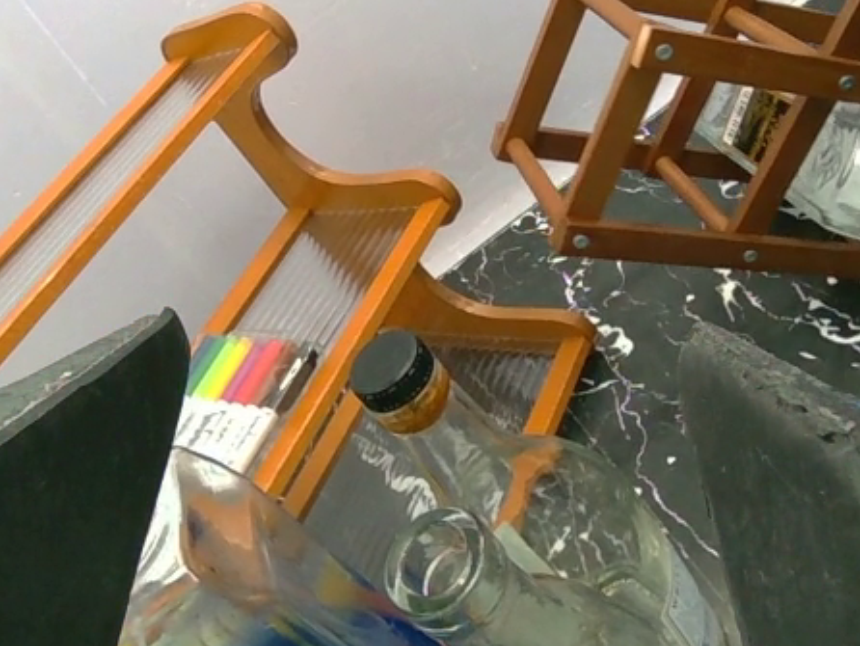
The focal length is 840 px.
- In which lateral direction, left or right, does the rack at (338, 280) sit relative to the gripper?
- Left.
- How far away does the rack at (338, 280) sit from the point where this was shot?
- ~51.8 centimeters.
